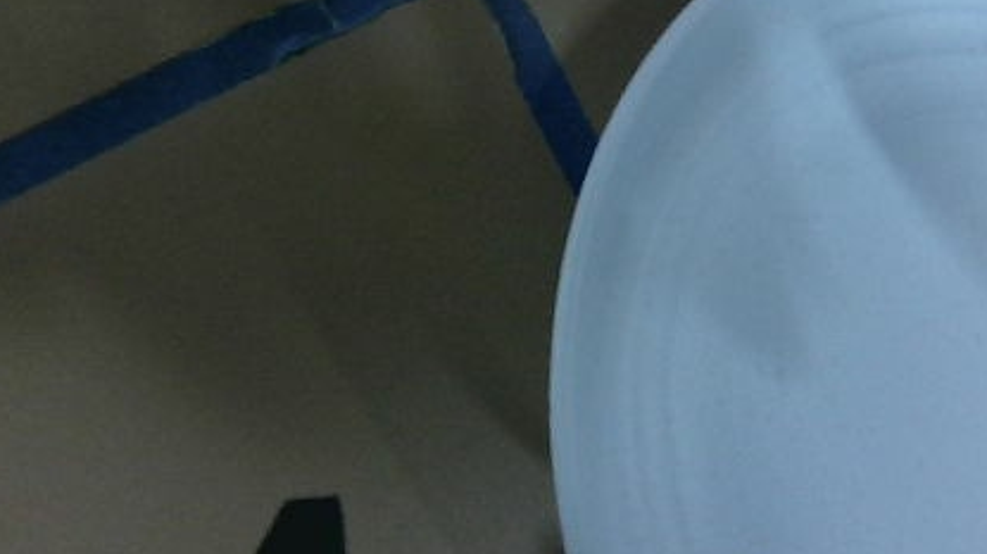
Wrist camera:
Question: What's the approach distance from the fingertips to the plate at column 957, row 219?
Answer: The plate at column 957, row 219 is 68 mm ahead.

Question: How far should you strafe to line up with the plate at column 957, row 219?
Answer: 62 mm to the right, roughly.

